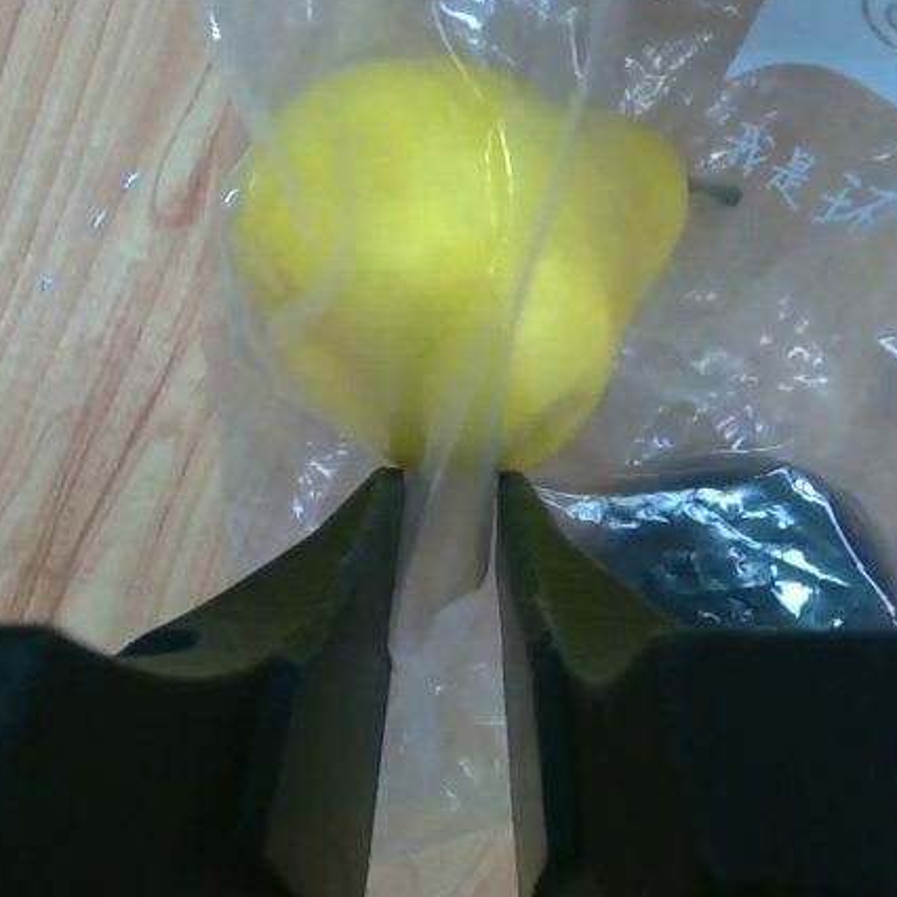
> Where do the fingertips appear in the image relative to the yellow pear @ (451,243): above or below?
below
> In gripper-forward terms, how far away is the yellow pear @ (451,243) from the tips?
3.0 cm
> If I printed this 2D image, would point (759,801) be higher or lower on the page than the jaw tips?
lower
